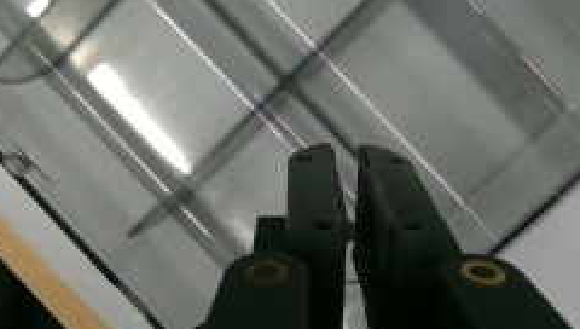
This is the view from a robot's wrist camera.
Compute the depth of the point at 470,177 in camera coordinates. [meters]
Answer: Approx. 0.153 meters.
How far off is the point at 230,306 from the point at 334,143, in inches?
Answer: Approx. 3.9 inches.
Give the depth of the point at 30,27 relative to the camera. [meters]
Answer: Approx. 0.163 meters.
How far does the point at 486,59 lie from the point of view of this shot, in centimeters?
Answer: Approx. 15.0 centimeters.
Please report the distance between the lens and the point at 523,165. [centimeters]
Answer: Approx. 15.1 centimeters.
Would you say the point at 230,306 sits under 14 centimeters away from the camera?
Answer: Yep.
